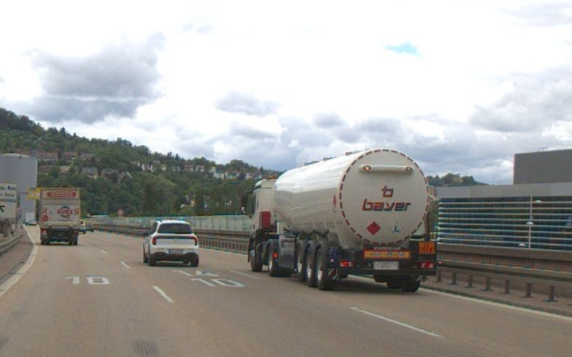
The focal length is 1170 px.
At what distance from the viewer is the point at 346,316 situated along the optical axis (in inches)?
830

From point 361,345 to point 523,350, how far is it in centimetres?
212

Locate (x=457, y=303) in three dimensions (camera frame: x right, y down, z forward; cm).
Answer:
(365, 259, 2582)

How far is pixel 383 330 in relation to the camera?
18.7 meters

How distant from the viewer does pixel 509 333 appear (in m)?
18.7

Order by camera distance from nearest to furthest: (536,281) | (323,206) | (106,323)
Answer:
(106,323), (536,281), (323,206)

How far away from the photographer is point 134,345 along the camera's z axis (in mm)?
15182

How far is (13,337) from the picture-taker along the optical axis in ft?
52.1

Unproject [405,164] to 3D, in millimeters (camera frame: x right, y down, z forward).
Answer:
(2775, -294, 28107)

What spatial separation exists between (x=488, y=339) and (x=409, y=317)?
3827mm

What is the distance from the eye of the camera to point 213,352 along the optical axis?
574 inches

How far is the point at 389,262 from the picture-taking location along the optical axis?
91.1ft

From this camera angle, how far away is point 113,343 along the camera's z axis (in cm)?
1529

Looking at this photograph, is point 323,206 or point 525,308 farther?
point 323,206

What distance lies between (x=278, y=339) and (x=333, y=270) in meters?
12.3

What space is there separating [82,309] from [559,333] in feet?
27.4

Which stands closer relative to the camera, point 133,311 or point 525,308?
point 133,311

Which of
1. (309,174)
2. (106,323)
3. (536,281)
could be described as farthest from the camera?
(309,174)

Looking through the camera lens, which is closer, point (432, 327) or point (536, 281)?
point (432, 327)

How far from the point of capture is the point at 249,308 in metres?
22.6

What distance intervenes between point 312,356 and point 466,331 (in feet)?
16.9

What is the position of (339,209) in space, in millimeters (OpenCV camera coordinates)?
(1285, 730, 28874)

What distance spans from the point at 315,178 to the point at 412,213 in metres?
4.58
